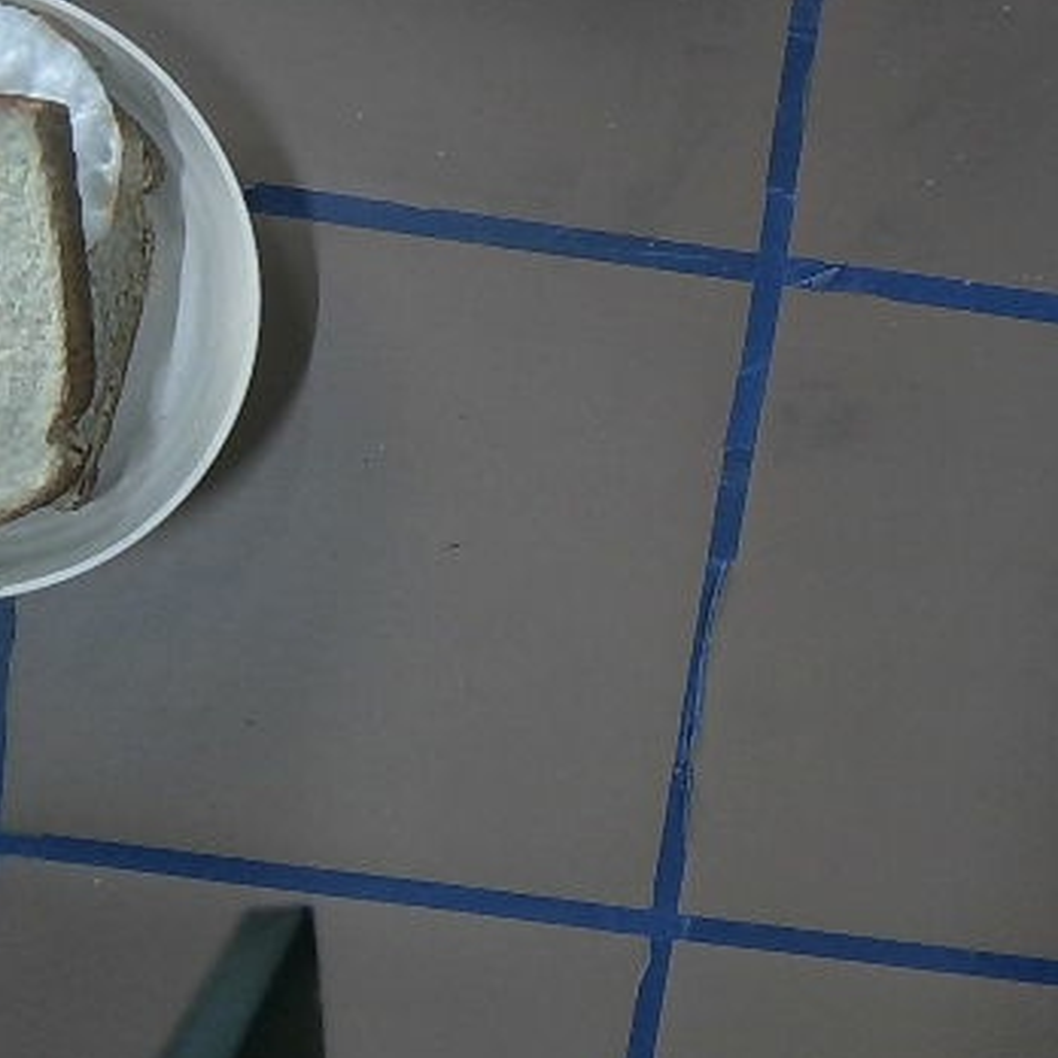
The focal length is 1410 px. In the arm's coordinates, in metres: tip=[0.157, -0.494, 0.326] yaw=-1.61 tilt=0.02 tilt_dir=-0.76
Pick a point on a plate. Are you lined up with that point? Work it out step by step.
Plate: pixel (211, 299)
Spot straight below the gripper: (657, 498)
Error right in the picture ~ -0.147 m
Error up in the picture ~ 0.072 m
Picture right, in the arm's axes = (cos(yaw), sin(yaw)) = (cos(-1.61), sin(-1.61)) = (-0.039, -0.999)
Picture up, in the arm's axes = (-sin(yaw), cos(yaw)) = (0.999, -0.039)
Move = error right * picture right + error up * picture up = -0.147 * (-0.039, -0.999) + 0.072 * (0.999, -0.039) = (0.078, 0.144) m
New position = tip + move = (0.157, -0.494) + (0.078, 0.144) = (0.235, -0.350) m
Distance to move = sqrt(0.078**2 + 0.144**2) = 0.164 m
Lined up (within 0.02 m)? 0.164 >= 0.02, so no
